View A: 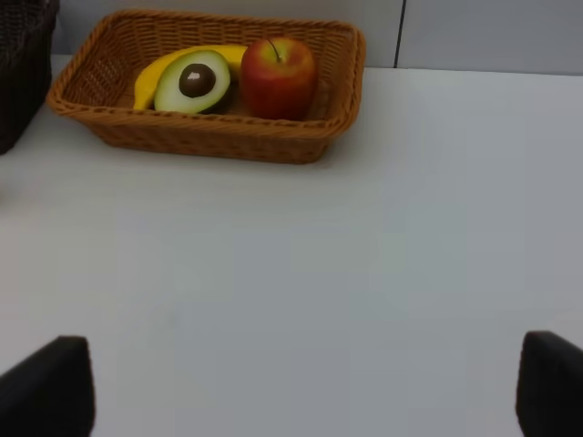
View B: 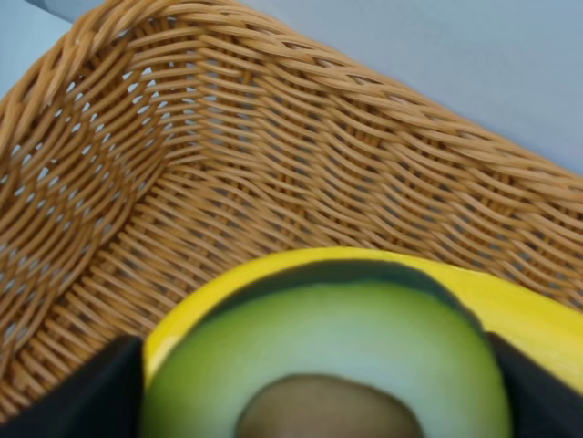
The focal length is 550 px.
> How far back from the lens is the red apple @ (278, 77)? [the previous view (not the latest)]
I'd say 21.0 inches.
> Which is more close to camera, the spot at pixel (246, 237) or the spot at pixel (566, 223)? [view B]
The spot at pixel (566, 223) is nearer the lens.
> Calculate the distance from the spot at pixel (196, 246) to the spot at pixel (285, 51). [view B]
Looks like 3.1 inches.
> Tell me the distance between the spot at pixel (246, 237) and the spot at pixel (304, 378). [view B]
It's about 4.8 inches.
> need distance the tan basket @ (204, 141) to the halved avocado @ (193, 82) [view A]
Best guess: 2.7 inches.
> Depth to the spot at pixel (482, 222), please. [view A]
Looks like 20.2 inches.
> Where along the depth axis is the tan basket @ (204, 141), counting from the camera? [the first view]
The tan basket @ (204, 141) sits about 21.3 inches away.
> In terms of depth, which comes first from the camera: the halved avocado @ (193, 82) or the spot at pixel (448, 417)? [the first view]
The spot at pixel (448, 417) is closest.
